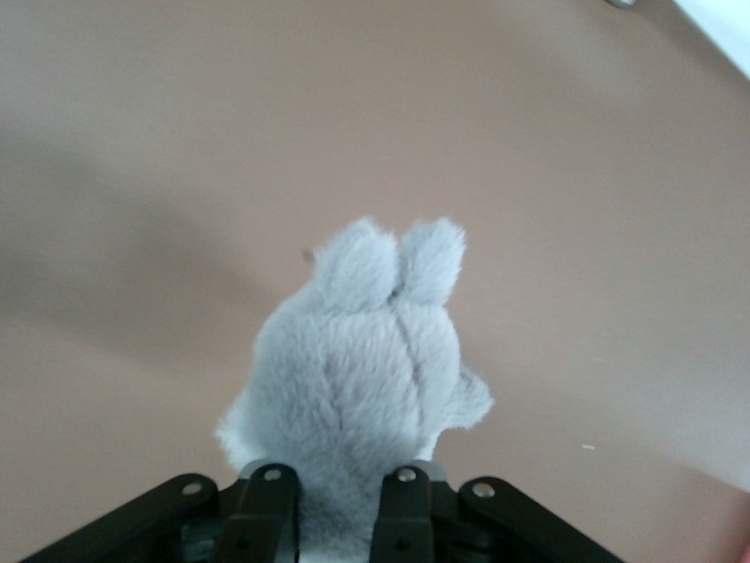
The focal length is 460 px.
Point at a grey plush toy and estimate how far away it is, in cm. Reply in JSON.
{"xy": [360, 380], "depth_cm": 12.4}
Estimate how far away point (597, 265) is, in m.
0.400
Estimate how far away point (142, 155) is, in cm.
28.0
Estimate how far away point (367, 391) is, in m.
0.123
